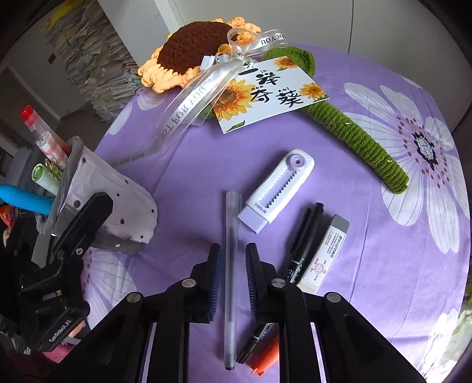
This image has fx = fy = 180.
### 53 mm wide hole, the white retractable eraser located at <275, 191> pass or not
yep

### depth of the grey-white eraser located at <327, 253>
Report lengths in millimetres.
111 mm

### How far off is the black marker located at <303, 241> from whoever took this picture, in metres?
0.119 m

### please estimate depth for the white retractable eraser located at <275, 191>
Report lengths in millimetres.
134 mm

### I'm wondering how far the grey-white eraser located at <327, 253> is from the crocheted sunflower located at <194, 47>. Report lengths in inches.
10.8 in

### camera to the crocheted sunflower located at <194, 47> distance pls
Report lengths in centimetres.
17.2 cm

